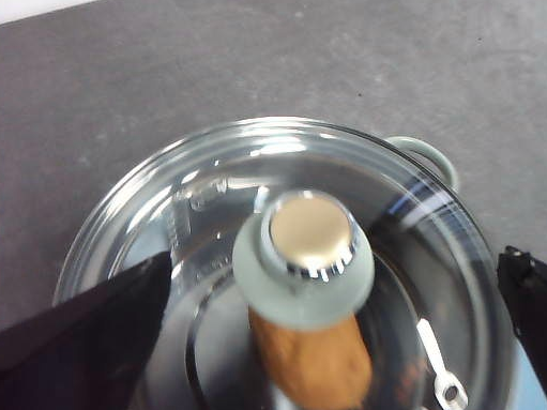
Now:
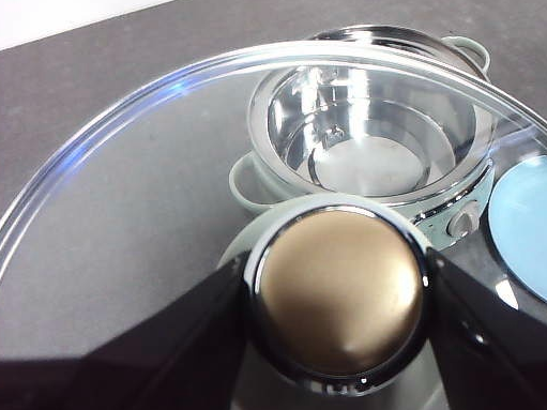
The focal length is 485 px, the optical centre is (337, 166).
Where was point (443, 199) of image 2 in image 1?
out of view
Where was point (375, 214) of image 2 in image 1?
moved
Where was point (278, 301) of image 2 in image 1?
moved
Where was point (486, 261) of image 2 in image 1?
out of view
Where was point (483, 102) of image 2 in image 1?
moved
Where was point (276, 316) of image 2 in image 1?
moved
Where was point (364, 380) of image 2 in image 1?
moved
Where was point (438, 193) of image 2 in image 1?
out of view
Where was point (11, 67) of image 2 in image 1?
out of view
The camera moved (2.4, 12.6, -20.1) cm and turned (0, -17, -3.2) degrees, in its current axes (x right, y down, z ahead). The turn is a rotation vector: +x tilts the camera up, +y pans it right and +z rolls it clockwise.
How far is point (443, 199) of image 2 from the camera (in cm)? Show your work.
In image 1: out of view, so can't triangulate
Depth ≈ 41.0 cm
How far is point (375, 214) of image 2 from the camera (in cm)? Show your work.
In image 1: it moved, so can't triangulate
Depth ≈ 11.5 cm
